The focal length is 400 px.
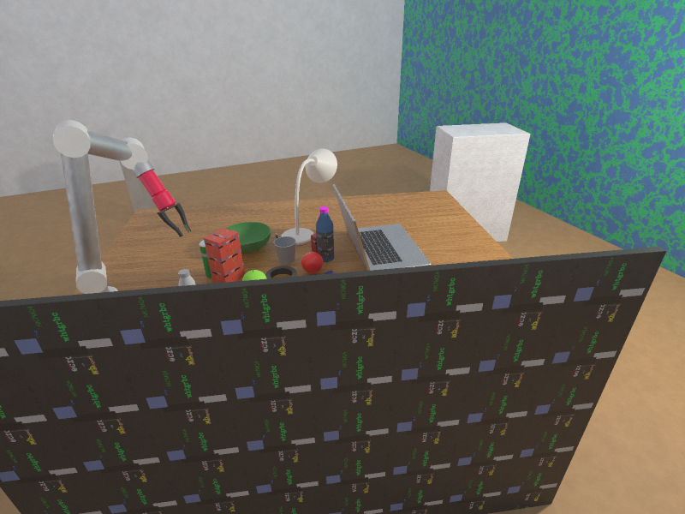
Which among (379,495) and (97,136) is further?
(379,495)

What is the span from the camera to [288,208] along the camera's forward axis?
6.289 feet

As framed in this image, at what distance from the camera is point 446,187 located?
274.5cm

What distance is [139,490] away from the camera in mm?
1058

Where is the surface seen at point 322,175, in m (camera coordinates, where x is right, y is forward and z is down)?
(-0.085, 1.704, -0.347)

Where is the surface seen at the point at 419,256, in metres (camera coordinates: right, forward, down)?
(0.287, 1.490, -0.002)

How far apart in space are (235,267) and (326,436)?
2.043ft

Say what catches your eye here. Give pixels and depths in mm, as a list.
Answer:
- bottle [324, 236]: 1432 mm
- bowl [252, 235]: 1643 mm
- box [224, 256]: 1303 mm
- cup [285, 253]: 1444 mm

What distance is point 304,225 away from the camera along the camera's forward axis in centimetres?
175.4

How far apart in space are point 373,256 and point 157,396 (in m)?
0.855

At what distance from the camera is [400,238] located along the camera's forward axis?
1.614 m

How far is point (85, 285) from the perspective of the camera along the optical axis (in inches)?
47.01

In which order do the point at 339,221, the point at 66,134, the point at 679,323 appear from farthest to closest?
1. the point at 679,323
2. the point at 339,221
3. the point at 66,134

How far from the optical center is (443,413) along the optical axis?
1.061 metres

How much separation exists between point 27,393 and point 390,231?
1.252m

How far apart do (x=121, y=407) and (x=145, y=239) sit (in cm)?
92.3

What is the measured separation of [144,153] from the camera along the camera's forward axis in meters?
1.231
